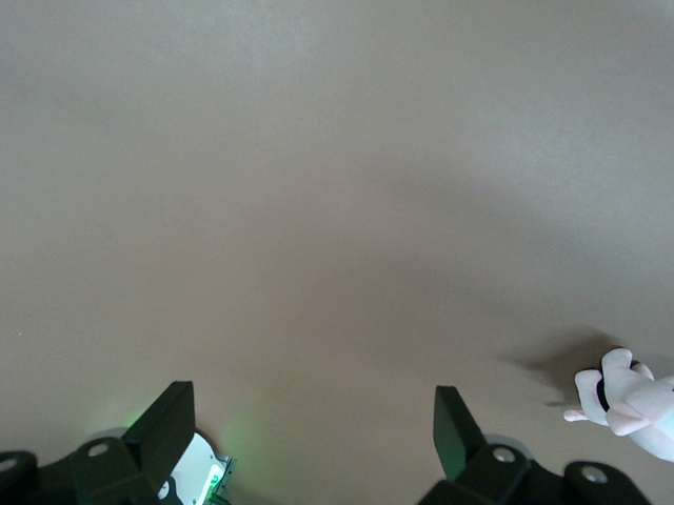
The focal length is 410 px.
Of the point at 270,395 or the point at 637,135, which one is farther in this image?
the point at 270,395

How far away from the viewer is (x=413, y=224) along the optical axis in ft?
1.790

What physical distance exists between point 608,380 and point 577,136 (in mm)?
342

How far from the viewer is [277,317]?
0.605m

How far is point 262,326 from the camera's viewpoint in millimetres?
611

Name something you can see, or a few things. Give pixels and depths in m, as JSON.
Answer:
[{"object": "puppy plush", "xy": [633, 405], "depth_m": 0.505}]

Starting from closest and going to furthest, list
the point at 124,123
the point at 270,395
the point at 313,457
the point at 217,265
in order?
1. the point at 124,123
2. the point at 217,265
3. the point at 270,395
4. the point at 313,457

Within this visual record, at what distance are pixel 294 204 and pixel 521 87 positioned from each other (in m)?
0.311

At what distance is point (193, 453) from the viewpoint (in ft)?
2.223

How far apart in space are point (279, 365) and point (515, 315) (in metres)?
0.363

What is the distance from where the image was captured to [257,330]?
0.614 metres

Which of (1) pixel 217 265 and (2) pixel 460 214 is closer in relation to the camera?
(2) pixel 460 214

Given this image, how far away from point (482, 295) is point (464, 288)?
0.028 meters

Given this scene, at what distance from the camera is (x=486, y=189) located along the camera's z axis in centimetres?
52.5

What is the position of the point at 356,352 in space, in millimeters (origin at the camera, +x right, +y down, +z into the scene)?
(25, 147, 624)

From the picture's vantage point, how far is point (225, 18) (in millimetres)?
461

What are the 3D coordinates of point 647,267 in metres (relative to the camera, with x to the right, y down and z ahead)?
(0.425, 0.015, 0.559)

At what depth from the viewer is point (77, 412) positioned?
2.247 feet
